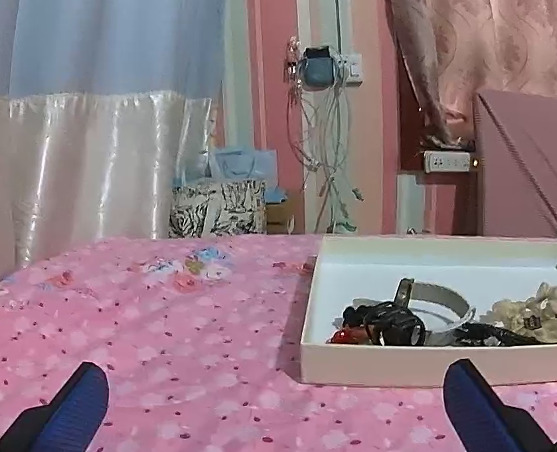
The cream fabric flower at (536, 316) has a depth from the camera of 29.2 cm.
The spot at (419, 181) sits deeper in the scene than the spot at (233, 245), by 67.2 cm.
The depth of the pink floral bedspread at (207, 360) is 30.3 cm.
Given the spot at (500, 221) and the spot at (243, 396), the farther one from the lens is the spot at (500, 221).
